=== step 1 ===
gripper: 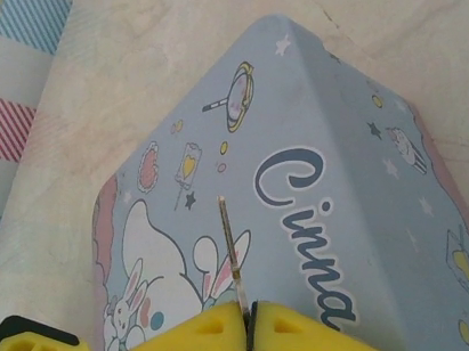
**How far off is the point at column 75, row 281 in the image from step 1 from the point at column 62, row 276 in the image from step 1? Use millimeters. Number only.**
34

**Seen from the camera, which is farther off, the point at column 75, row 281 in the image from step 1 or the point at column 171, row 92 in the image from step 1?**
point at column 75, row 281 in the image from step 1

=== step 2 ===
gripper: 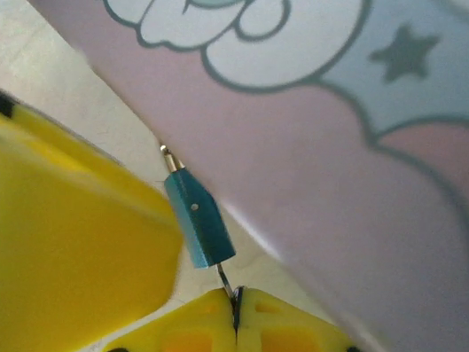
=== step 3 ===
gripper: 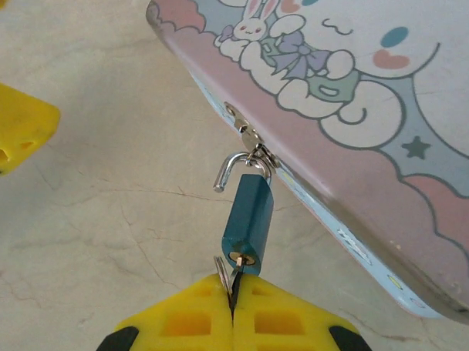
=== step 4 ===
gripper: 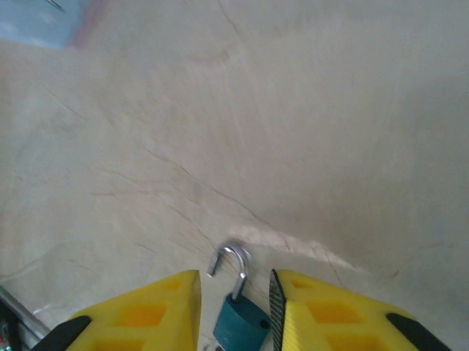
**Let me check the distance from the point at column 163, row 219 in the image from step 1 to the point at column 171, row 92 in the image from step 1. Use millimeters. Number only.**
200

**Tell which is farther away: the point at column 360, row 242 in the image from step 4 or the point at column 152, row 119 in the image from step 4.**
point at column 152, row 119 in the image from step 4

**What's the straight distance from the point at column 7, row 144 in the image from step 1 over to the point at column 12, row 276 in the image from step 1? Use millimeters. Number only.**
233

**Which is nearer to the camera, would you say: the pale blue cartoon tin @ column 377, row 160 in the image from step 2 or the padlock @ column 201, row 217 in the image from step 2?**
pale blue cartoon tin

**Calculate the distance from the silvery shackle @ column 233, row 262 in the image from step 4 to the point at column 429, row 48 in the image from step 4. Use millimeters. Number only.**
110

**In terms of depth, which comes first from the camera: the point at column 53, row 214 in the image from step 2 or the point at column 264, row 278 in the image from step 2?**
point at column 53, row 214 in the image from step 2

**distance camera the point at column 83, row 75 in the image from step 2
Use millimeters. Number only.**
235

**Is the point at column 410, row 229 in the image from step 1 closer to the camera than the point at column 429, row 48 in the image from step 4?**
no

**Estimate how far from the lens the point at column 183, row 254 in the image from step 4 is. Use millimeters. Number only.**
154

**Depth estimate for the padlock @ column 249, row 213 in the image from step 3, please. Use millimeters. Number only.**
97

